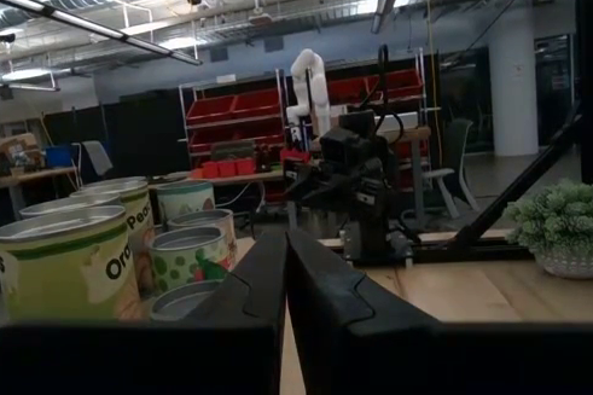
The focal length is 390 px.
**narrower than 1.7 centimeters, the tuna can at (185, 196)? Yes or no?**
No

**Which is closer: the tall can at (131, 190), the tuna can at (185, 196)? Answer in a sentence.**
Comparing the tall can at (131, 190) with the tuna can at (185, 196), the nearer to the camera is the tall can.

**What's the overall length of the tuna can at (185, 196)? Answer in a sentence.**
The longest visible dimension of the tuna can at (185, 196) is 6 centimeters.

